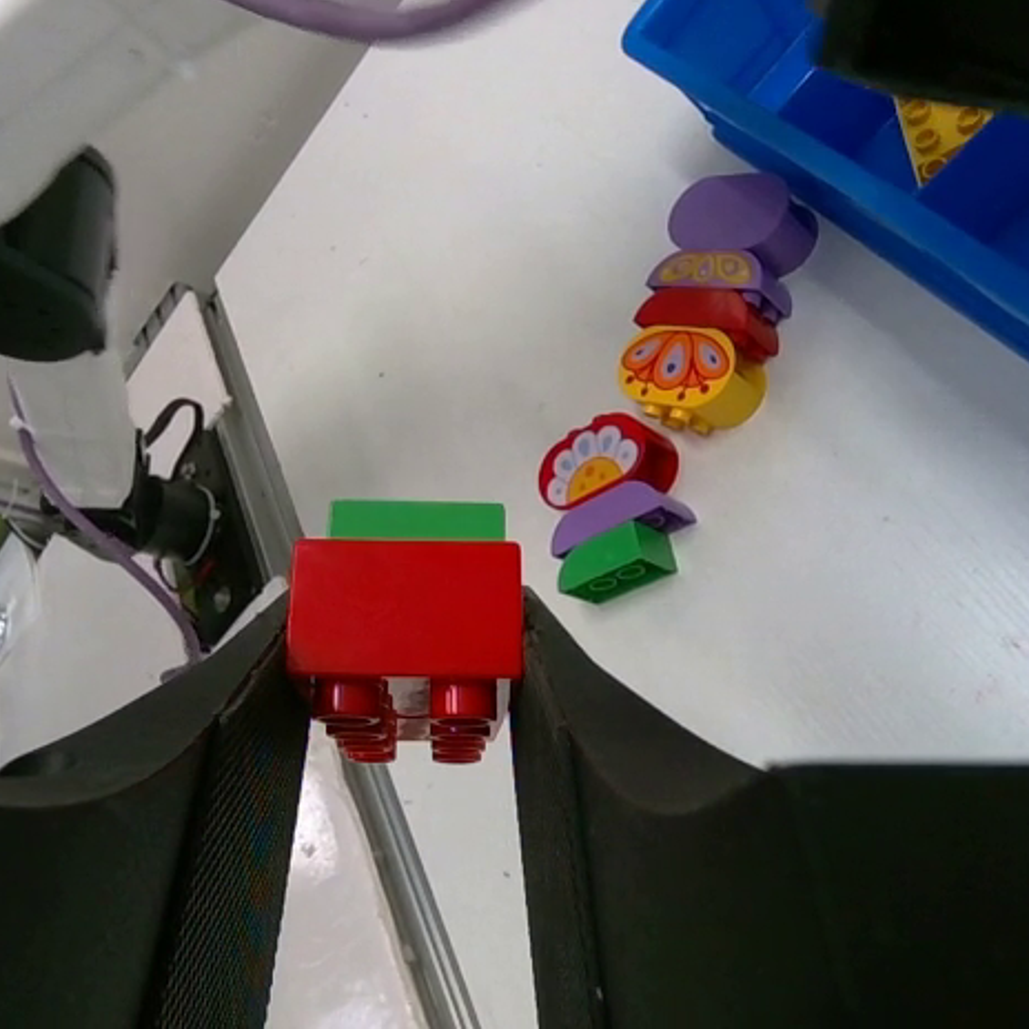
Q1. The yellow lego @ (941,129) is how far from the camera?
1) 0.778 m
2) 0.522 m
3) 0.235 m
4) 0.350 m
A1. 4

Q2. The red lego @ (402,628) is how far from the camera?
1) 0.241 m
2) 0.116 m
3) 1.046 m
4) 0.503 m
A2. 2

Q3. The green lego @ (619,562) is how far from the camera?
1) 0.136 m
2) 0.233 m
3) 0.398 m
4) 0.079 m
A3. 3

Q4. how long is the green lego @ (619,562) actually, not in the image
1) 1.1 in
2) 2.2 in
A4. 2

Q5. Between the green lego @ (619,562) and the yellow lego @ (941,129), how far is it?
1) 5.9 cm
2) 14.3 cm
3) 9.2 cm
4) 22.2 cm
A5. 4

